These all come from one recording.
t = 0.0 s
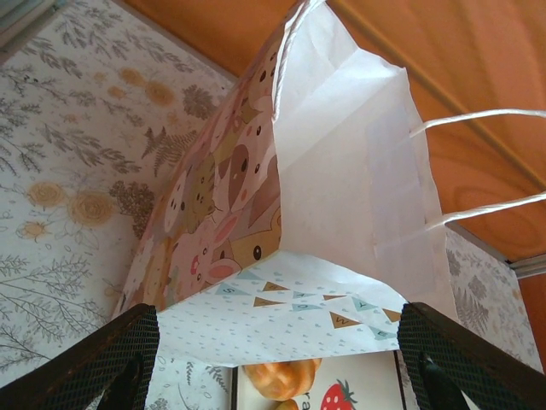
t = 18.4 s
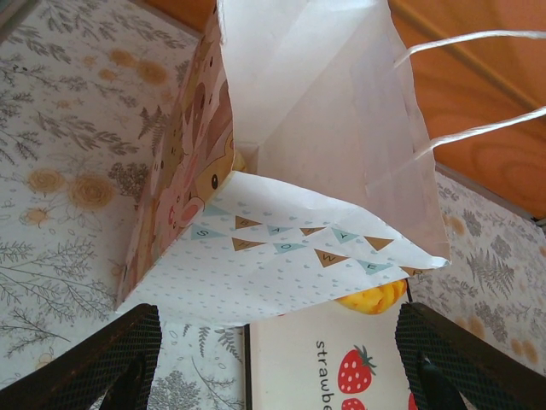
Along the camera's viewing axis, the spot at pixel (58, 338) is 28.1 cm out.
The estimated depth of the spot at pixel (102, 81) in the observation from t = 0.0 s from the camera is 41.2 cm.
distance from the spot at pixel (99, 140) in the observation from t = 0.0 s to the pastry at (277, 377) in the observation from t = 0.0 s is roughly 32.9 cm
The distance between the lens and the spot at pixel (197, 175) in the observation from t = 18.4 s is 13.3 cm.
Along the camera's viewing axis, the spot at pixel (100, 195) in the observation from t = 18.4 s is 34.7 cm out.
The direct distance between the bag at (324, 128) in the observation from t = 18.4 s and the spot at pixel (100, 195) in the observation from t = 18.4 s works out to 24.0 cm.
